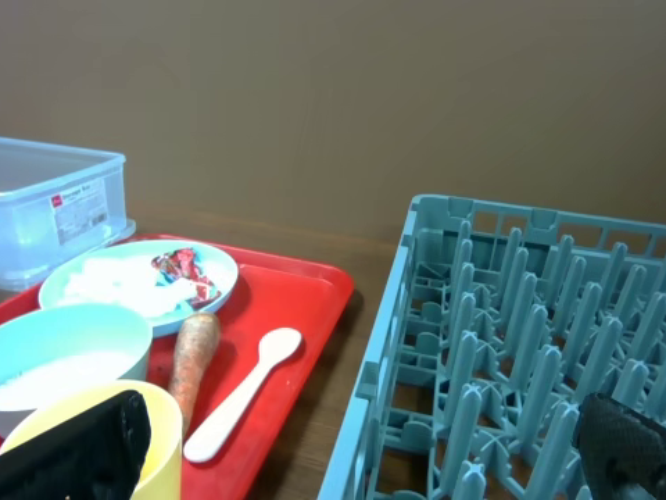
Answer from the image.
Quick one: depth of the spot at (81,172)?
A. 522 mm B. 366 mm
A.
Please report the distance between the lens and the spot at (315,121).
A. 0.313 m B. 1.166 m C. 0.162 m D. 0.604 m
D.
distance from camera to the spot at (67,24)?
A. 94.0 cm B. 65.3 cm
B.
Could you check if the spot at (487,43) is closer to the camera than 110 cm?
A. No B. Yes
B.
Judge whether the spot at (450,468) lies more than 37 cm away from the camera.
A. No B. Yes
A.
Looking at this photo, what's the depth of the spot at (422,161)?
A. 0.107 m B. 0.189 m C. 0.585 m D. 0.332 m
C.
